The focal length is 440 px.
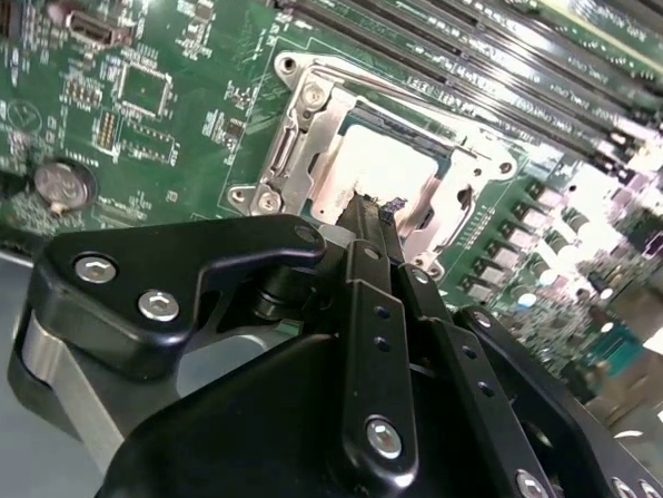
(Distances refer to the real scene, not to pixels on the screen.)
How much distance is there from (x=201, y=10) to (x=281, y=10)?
27mm

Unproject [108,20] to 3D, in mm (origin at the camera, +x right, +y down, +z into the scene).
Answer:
(-76, -78, 149)

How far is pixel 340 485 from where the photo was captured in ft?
0.200

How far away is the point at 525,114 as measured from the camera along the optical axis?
0.165 m

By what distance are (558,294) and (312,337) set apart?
0.556 feet

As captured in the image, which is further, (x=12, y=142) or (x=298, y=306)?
(x=12, y=142)

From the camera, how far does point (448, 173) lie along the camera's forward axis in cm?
17.3

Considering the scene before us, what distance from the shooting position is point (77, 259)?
2.86 inches

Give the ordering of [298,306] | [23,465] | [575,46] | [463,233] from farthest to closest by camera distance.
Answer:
[463,233] > [575,46] > [23,465] > [298,306]

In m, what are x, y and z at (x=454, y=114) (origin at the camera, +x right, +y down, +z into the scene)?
(0.046, -0.050, 0.165)

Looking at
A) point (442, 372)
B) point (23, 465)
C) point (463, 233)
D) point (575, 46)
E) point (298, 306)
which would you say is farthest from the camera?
point (463, 233)

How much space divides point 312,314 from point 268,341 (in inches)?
4.22

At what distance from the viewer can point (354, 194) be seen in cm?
17.4

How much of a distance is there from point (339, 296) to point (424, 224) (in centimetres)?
8.5

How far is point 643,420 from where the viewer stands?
0.205 m

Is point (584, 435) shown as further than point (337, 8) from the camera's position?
No

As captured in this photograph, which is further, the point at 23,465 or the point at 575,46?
the point at 575,46

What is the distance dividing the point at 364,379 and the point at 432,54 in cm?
12.5

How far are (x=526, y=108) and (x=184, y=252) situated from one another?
13.9 centimetres

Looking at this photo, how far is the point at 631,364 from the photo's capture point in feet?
0.718

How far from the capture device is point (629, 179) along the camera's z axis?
161mm

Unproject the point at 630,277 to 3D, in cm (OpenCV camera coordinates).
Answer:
(14.2, 1.4, 20.7)

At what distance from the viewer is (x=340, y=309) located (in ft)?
0.313
